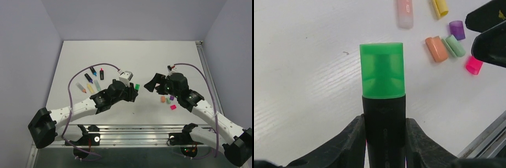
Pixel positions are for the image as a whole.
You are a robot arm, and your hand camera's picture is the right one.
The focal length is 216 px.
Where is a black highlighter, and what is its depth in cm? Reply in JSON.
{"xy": [385, 150], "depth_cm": 13.9}
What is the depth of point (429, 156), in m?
0.080
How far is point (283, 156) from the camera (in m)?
0.247
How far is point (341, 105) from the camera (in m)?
0.283
